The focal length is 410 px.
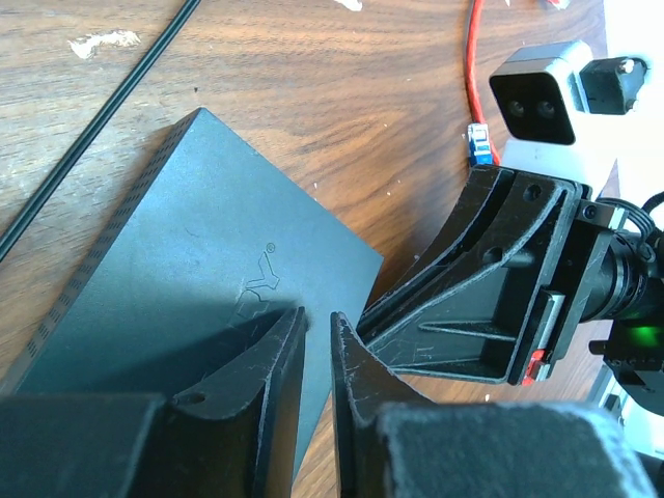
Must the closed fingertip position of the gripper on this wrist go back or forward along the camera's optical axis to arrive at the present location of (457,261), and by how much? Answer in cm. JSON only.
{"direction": "forward", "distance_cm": 4.0}

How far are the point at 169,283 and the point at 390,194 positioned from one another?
5.50 inches

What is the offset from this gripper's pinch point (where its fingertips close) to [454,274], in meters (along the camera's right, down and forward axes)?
(0.061, -0.014, 0.034)

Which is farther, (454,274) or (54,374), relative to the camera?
(454,274)

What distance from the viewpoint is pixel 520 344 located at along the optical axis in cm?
19.1

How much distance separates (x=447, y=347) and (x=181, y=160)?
144 millimetres

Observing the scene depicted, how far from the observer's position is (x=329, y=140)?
0.196 meters

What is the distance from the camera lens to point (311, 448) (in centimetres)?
19.3

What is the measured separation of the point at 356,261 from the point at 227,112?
8.0cm

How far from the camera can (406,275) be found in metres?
0.199

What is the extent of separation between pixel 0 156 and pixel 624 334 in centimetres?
31.7

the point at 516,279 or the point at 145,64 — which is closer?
the point at 145,64

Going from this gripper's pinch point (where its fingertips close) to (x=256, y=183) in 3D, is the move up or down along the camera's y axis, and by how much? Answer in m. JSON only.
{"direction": "up", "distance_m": 0.048}

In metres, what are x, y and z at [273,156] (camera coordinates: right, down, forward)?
(-0.028, -0.042, 0.175)

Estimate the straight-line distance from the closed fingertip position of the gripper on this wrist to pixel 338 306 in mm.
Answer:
22

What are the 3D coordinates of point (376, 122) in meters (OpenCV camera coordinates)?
(0.020, -0.070, 0.218)

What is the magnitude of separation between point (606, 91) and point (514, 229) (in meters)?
0.069

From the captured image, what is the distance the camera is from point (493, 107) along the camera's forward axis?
305 mm

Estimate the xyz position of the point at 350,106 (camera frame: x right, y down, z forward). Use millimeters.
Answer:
(6, -74, 205)

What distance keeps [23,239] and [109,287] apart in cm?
3.5

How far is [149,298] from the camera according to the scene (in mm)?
117

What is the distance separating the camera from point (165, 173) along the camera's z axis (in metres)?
0.119

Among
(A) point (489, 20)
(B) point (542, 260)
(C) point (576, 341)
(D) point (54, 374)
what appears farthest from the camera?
(C) point (576, 341)

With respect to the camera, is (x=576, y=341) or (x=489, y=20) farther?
(x=576, y=341)

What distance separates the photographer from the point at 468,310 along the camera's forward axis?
7.56 inches

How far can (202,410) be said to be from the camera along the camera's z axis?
0.218ft

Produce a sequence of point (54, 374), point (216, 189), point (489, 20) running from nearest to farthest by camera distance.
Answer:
1. point (54, 374)
2. point (216, 189)
3. point (489, 20)
